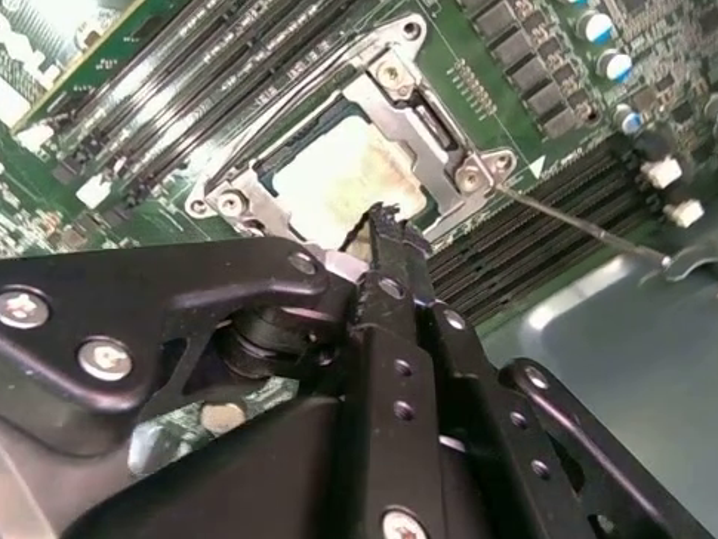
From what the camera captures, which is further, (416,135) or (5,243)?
(5,243)

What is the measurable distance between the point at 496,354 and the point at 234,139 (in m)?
0.132

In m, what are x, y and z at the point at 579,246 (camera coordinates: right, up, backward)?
(0.084, 0.009, -0.227)

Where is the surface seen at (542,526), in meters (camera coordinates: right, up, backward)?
(0.023, -0.032, -0.072)

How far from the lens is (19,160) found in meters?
0.198

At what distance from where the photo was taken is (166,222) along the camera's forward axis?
21.3 cm

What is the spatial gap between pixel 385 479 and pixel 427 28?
152 millimetres

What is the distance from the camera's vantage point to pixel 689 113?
201 millimetres

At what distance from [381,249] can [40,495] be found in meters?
0.094

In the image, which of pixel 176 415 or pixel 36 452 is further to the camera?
pixel 176 415

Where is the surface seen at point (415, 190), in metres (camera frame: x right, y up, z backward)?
(0.019, 0.027, -0.204)

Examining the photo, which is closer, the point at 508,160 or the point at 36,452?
the point at 36,452

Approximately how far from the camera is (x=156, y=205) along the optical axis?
8.25 inches

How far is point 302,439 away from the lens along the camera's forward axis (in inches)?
3.03

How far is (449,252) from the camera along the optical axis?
224 mm

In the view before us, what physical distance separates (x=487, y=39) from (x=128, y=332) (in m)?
0.153

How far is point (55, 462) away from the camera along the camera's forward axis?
6.5 cm

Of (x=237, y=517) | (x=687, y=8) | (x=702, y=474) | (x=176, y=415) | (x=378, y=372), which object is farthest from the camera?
(x=176, y=415)

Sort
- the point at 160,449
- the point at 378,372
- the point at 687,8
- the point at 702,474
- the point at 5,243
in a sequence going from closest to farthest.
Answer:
the point at 378,372 → the point at 702,474 → the point at 687,8 → the point at 5,243 → the point at 160,449

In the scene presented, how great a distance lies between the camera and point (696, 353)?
7.46 inches

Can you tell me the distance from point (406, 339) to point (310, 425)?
0.108 ft

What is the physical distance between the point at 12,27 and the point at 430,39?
5.02 inches

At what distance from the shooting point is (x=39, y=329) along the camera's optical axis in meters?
0.067
